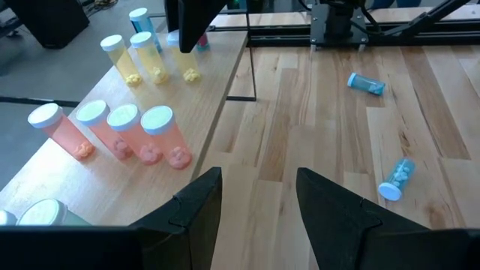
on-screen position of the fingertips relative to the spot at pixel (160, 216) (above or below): above
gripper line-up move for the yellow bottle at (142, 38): 127 millimetres left, 67 millimetres up
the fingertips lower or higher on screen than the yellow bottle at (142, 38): lower
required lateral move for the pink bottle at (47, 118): left
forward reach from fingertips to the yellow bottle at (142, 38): 209 millimetres
